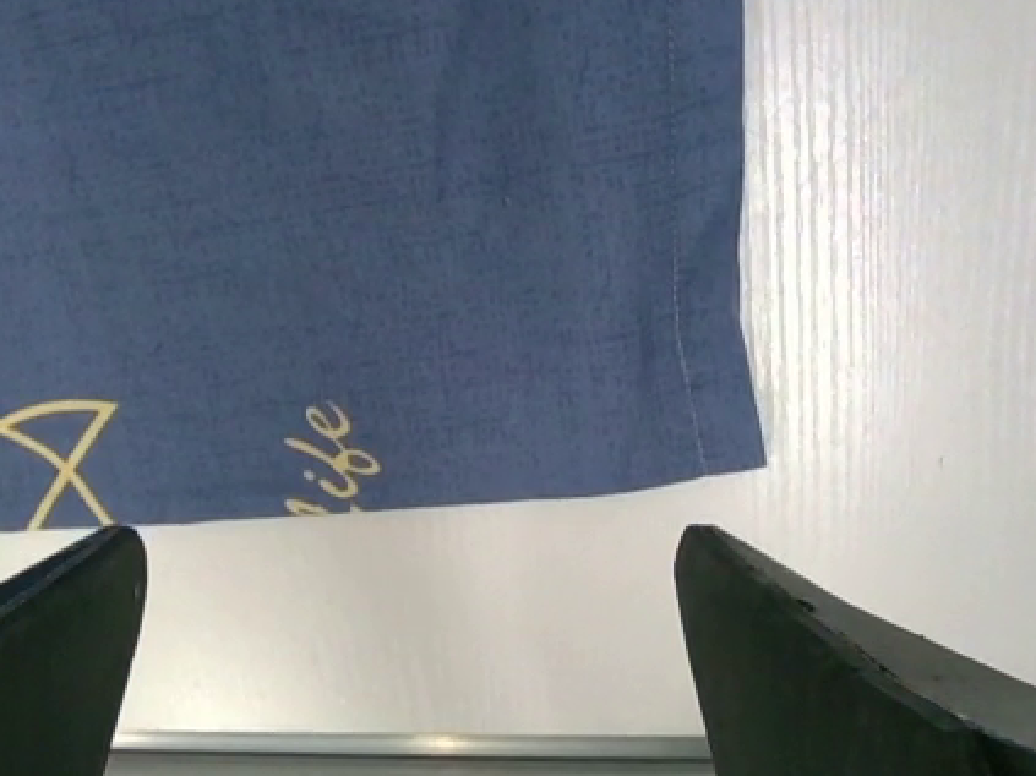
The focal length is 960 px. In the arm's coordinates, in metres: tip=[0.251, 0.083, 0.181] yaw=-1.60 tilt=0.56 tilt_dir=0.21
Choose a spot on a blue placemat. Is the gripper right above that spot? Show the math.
Blue placemat: pixel (123, 165)
Going straight down, the gripper lands at: (490, 300)
Gap right in the picture ~ -0.117 m
Gap up in the picture ~ 0.040 m
Picture right, in the arm's axes = (cos(yaw), sin(yaw)) = (cos(-1.60), sin(-1.60)) = (-0.029, -1.000)
Picture up, in the arm's axes = (-sin(yaw), cos(yaw)) = (1.000, -0.029)
Move = gap right * picture right + gap up * picture up = -0.117 * (-0.029, -1.000) + 0.040 * (1.000, -0.029) = (0.043, 0.116) m
Target = tip + move = (0.251, 0.083) + (0.043, 0.116) = (0.294, 0.199) m
Length of the move = sqrt(0.043**2 + 0.116**2) = 0.124 m
Lined up (within 0.02 m)? 0.124 >= 0.02, so no
